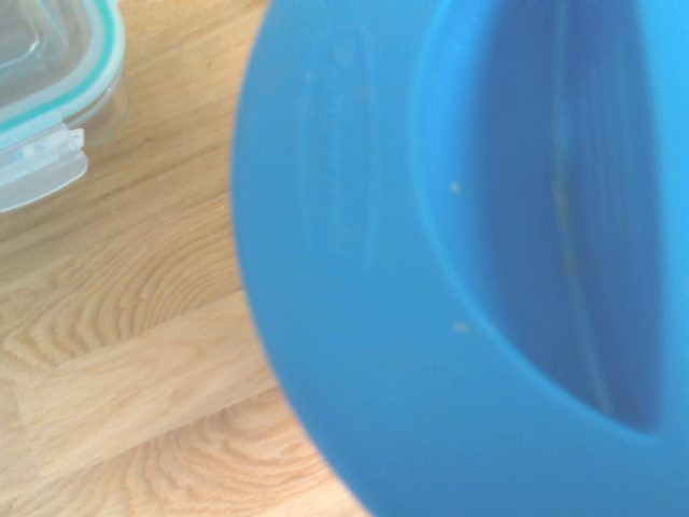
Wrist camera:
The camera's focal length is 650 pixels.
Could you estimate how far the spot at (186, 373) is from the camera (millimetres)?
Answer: The camera is 317 mm from the spot at (186, 373).
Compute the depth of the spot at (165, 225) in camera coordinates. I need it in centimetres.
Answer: Around 33.2 cm.
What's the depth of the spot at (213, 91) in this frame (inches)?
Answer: 13.7 in or so.
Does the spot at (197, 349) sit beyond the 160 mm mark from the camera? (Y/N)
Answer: Y
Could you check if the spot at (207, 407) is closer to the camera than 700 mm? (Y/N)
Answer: Y
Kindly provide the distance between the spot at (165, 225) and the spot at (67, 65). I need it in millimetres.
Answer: Somewhere around 88 mm.
